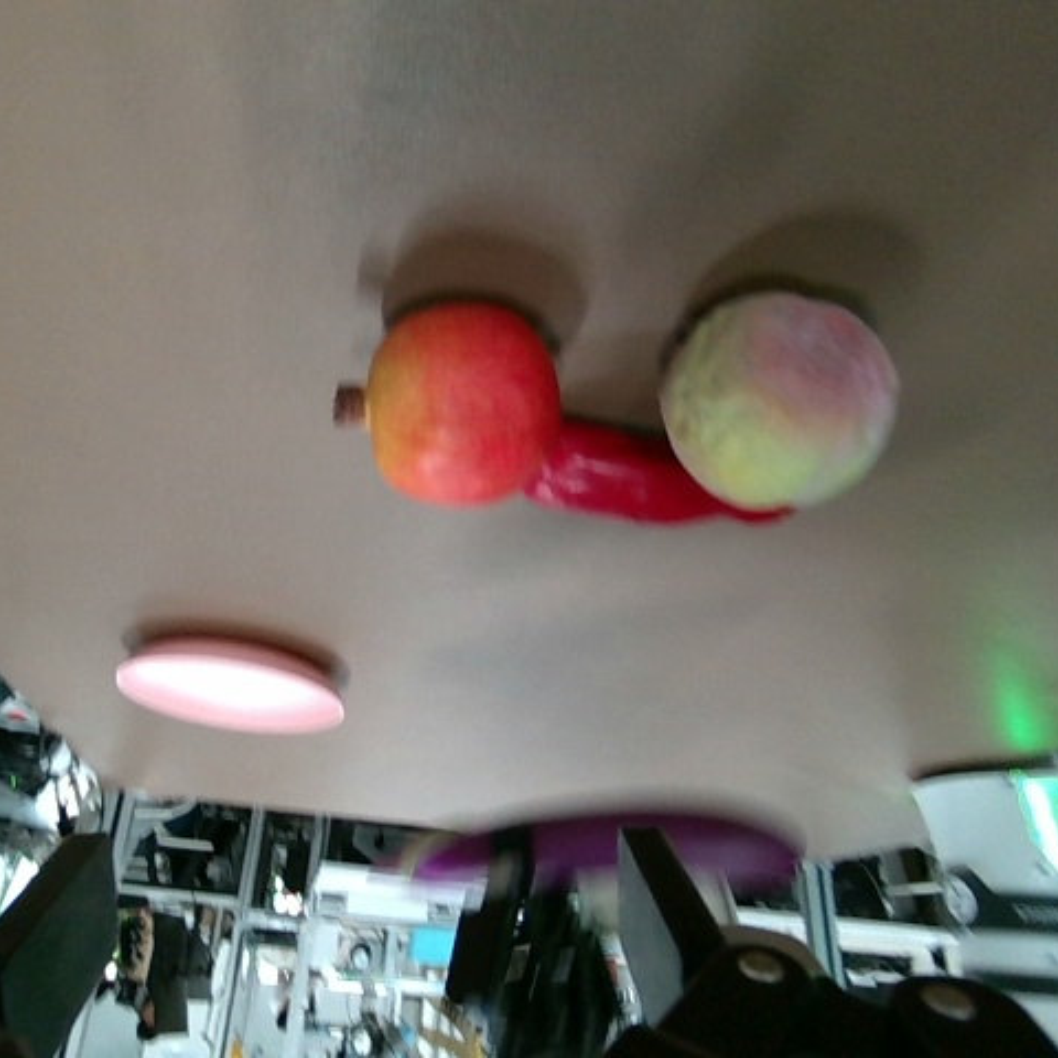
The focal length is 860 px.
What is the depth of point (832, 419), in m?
0.282
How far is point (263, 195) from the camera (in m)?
0.296
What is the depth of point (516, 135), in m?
0.267
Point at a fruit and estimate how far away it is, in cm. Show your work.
Location: (459, 397)
Opposite edges: (384, 479), (534, 329)
Apparent size = sqrt((534 - 384)**2 + (479 - 329)**2) = 212 px
Physical size ~ 8.0 cm
Distance from the camera = focal length * physical size / apparent size = 860 * 8.0 / 212 = 32.5 cm
